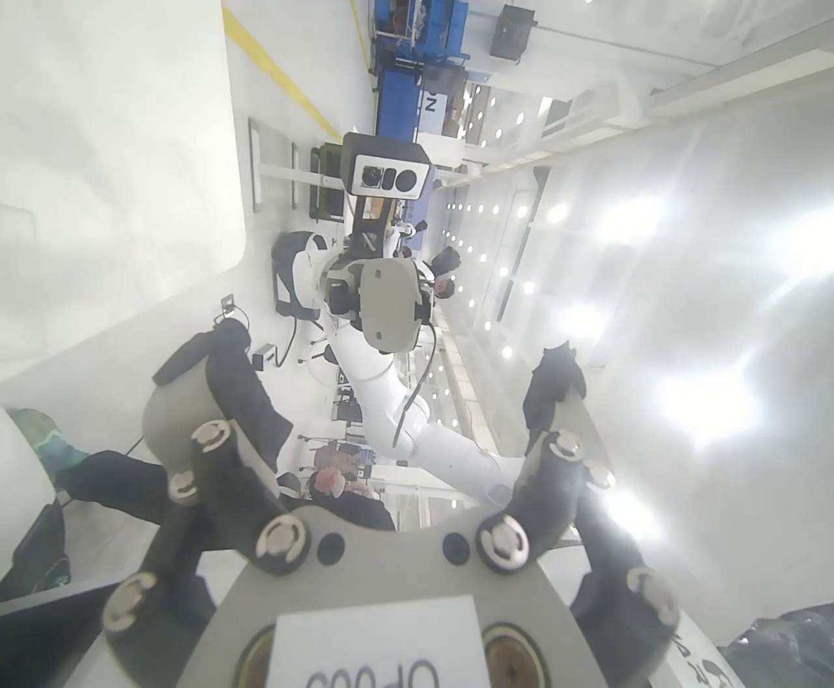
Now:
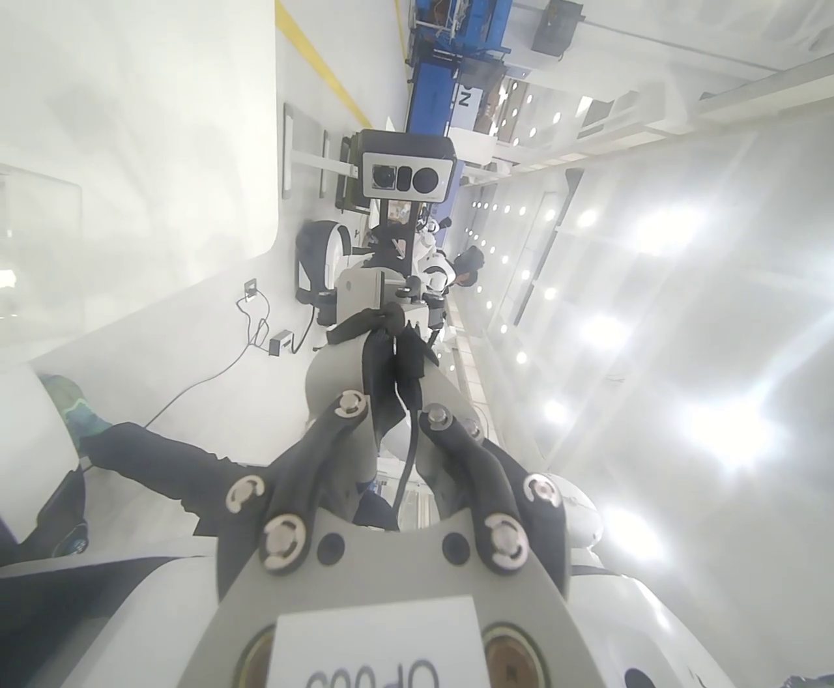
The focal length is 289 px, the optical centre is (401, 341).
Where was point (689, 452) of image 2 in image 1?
[672, 429]
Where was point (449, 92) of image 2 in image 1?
[414, 99]
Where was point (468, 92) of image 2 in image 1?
[433, 98]
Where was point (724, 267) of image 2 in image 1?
[687, 250]
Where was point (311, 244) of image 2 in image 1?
[288, 256]
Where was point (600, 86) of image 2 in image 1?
[558, 87]
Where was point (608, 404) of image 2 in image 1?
[593, 391]
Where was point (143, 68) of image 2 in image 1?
[93, 87]
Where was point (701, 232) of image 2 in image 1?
[663, 219]
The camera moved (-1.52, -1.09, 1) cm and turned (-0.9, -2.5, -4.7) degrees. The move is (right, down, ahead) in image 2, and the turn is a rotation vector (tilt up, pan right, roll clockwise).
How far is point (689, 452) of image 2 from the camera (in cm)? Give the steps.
Match in image 1: (672, 429)
Lens distortion: small
Corrected for the turn = (672, 429) rotated by (0.9, 2.5, 4.7) degrees = (687, 451)
Shift in x = 687 − 689 = -2 px, too small to triangulate
Depth ≈ 338.7 cm
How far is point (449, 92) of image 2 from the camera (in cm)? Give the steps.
Match in image 1: (414, 99)
Lens distortion: small
Corrected for the turn = (414, 99) rotated by (0.9, 2.5, 4.7) degrees = (447, 93)
Shift in x = 447 − 449 = -2 px, too small to triangulate
Depth ≈ 486.2 cm
